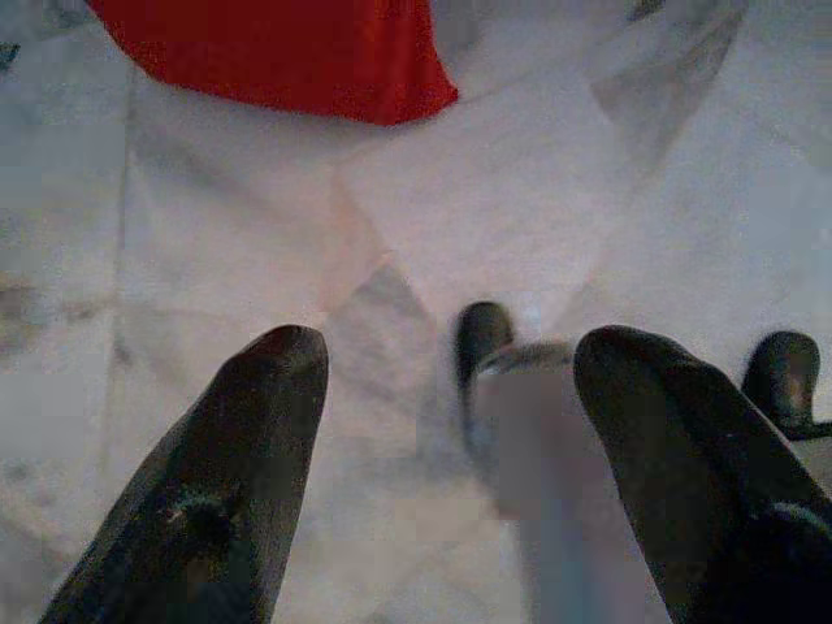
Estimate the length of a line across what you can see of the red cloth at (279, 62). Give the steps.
True span ≈ 34.4 cm
Edges: (137, 62), (440, 62)
Span in pixels = 440 − 137 = 303 px
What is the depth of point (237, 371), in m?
0.077
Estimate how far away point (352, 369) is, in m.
0.638
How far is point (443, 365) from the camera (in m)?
0.627
